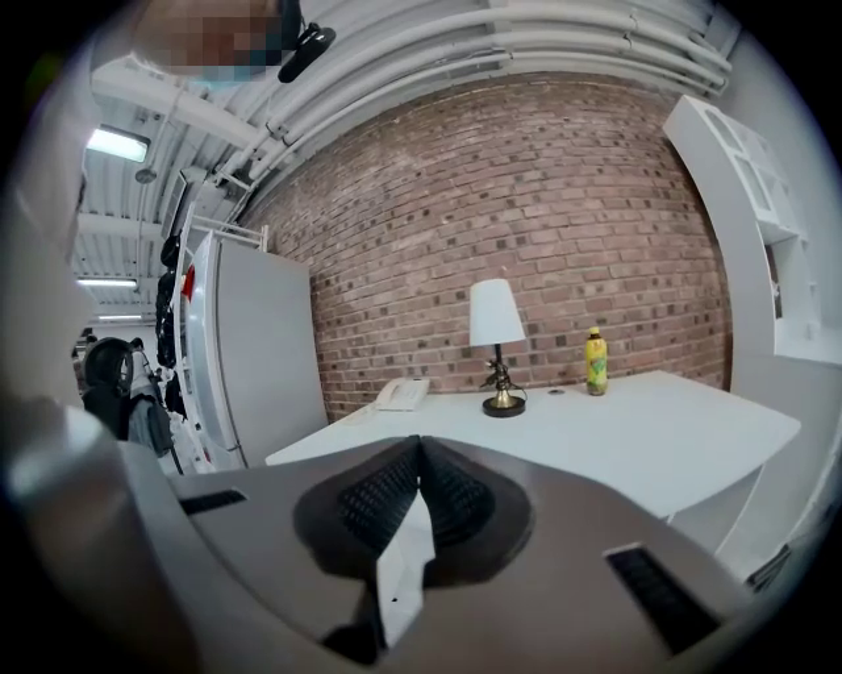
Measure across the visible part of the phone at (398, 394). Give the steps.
Actual size ≈ 17.7 cm
Endpoints: (378, 394), (424, 394)
Size in the image = 424 − 378 = 46 px
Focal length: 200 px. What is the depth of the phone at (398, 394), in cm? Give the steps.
Depth = focal length × actual size / size in the image = 200 × 17.7 / 46 = 77.0 cm
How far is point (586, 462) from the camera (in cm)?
25.9
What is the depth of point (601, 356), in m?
0.474
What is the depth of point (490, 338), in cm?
50.0
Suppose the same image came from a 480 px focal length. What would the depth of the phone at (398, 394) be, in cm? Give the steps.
Depth = focal length × actual size / size in the image = 480 × 17.7 / 46 = 184.7 cm
